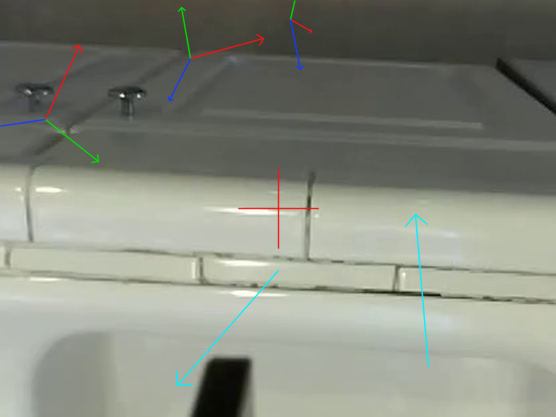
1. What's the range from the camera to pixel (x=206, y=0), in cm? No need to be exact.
122
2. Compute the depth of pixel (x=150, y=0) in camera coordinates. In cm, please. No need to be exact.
123
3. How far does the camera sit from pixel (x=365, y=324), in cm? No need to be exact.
57
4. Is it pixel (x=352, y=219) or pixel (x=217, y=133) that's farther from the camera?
pixel (x=217, y=133)
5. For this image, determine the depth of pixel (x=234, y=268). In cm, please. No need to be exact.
57
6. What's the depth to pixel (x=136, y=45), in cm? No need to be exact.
124
